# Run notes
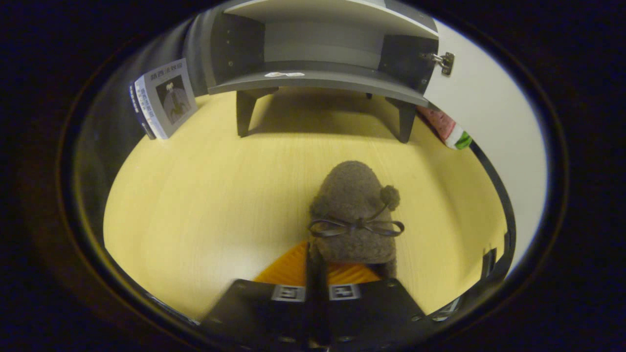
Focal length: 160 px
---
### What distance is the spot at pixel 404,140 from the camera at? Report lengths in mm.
About 284 mm.

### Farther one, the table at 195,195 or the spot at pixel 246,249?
The table at 195,195.

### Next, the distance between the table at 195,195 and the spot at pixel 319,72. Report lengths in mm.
About 283 mm.

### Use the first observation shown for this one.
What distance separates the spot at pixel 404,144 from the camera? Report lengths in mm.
About 289 mm.

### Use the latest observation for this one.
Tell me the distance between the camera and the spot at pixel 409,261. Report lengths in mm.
About 147 mm.

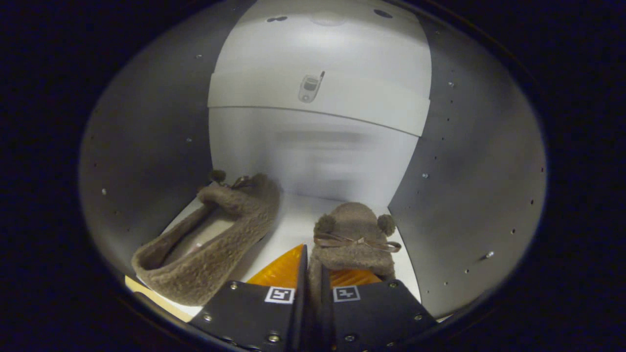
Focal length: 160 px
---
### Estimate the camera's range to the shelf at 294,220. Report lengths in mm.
About 213 mm.

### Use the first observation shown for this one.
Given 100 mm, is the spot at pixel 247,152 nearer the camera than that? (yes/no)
No.

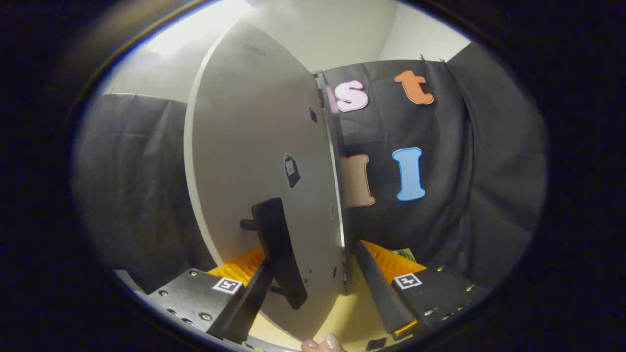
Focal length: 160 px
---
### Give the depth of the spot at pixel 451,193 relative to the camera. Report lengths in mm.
About 650 mm.

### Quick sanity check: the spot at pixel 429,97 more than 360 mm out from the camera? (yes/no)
Yes.

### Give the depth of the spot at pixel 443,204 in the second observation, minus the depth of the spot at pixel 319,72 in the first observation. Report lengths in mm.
-60 mm.

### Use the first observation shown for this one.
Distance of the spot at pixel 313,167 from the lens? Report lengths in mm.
About 229 mm.

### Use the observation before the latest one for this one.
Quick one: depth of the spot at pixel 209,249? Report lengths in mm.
About 89 mm.

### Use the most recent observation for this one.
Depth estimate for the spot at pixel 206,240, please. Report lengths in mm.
About 87 mm.

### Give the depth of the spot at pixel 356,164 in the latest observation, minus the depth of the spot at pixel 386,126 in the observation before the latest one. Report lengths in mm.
591 mm.

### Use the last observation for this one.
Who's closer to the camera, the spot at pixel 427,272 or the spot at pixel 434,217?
The spot at pixel 427,272.

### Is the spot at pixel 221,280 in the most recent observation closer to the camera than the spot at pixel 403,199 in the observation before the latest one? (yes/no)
Yes.

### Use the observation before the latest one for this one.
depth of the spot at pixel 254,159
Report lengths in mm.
About 242 mm.

